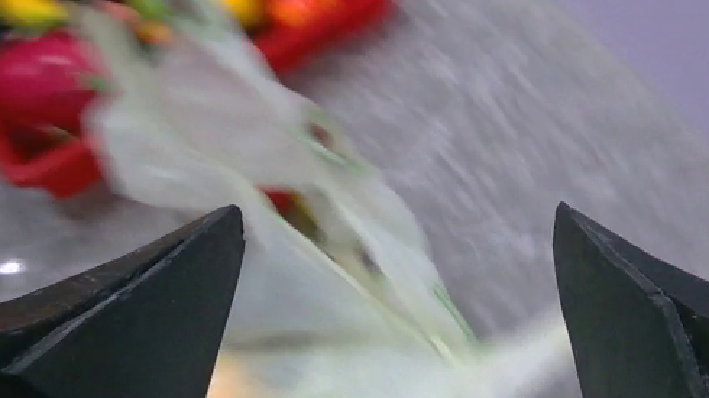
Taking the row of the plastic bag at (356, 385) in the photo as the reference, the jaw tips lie above it.
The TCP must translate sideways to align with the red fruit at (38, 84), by 305mm to the left.
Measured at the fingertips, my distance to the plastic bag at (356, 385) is 260mm.
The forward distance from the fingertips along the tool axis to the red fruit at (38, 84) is 253mm.
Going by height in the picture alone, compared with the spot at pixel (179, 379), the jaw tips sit higher.
